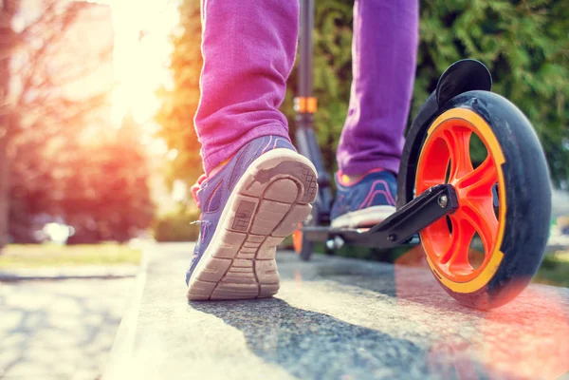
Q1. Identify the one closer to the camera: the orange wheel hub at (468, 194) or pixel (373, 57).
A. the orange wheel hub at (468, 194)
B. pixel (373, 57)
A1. A

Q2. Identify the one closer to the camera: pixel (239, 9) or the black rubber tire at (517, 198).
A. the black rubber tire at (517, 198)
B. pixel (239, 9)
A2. A

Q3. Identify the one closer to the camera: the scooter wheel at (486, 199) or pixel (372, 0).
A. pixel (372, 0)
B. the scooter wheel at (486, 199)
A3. B

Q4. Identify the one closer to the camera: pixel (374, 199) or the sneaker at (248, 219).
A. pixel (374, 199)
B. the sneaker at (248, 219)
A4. B

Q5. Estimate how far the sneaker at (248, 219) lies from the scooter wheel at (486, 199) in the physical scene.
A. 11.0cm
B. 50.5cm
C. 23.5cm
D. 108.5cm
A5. C

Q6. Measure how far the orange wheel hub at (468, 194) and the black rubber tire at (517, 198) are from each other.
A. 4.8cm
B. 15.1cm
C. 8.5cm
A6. C

